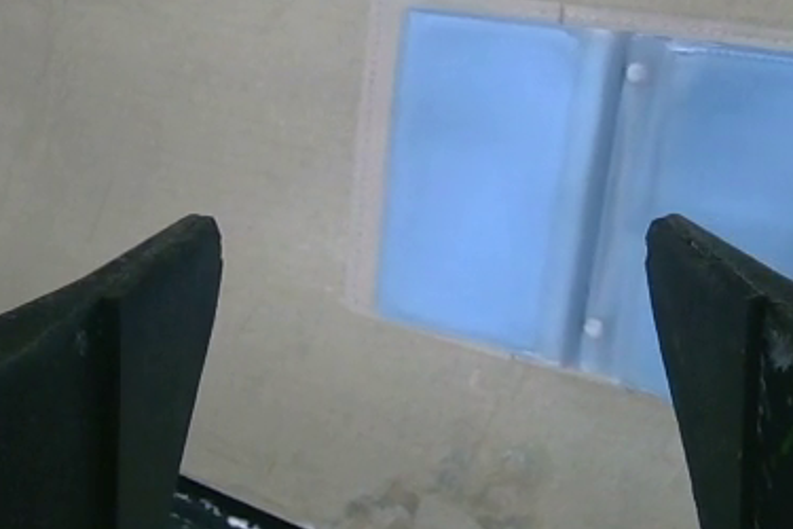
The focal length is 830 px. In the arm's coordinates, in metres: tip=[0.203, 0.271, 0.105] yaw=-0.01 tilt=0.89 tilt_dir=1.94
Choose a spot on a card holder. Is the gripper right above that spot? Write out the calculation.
Card holder: at (531, 130)
Where the gripper would land: (570, 178)
Gap right in the picture ≈ -0.011 m
Gap up in the picture ≈ 0.013 m
Picture right, in the arm's axes = (cos(yaw), sin(yaw)) = (cos(-0.01), sin(-0.01)) = (1.000, -0.010)
Picture up, in the arm's axes = (-sin(yaw), cos(yaw)) = (0.010, 1.000)
Move = gap right * picture right + gap up * picture up = -0.011 * (1.000, -0.010) + 0.013 * (0.010, 1.000) = (-0.011, 0.013) m
New position = tip + move = (0.203, 0.271) + (-0.011, 0.013) = (0.192, 0.284) m
Length of the move = sqrt((-0.011)^2 + 0.013^2) = 0.017 m
Lined up (within 0.02 m)? 0.017 < 0.02, so yes
